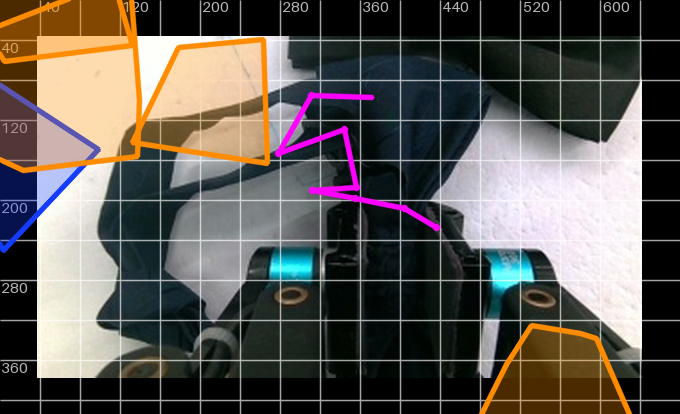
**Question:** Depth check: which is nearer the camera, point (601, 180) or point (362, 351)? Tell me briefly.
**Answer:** point (362, 351)

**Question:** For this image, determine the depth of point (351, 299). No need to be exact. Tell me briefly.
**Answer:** Looks like 78mm.

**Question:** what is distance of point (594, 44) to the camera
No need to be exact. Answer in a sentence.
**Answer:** Its depth is about 102mm.

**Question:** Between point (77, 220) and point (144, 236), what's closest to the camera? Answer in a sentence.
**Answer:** It's point (144, 236).

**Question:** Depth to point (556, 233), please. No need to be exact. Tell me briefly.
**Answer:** 110mm from the camera.

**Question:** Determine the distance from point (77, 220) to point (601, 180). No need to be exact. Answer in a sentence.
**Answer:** It's about 158mm.

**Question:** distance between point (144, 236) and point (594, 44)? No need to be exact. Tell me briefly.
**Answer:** Around 126mm, point to point.

